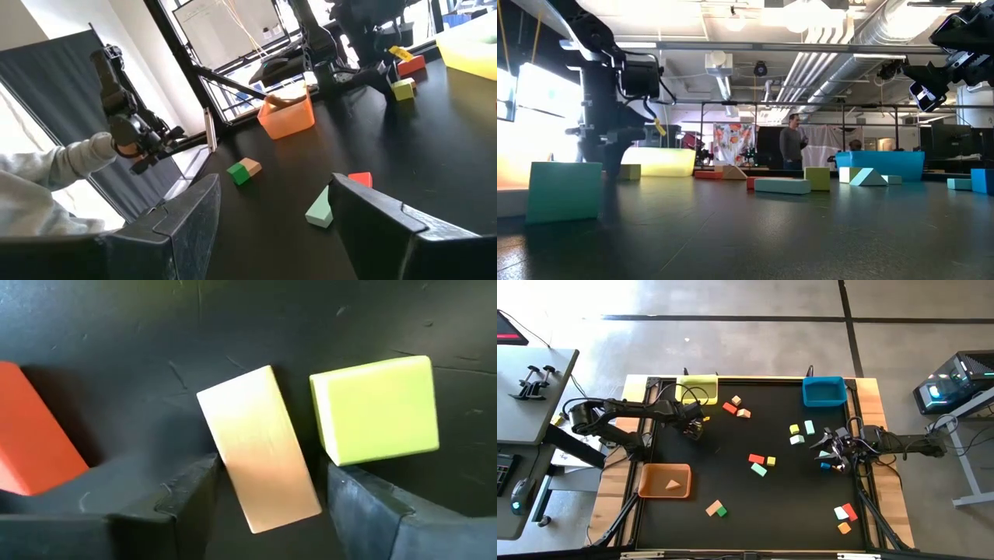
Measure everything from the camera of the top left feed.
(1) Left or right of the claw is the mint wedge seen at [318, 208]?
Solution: right
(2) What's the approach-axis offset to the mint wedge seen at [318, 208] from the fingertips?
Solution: approximately 18.0 cm
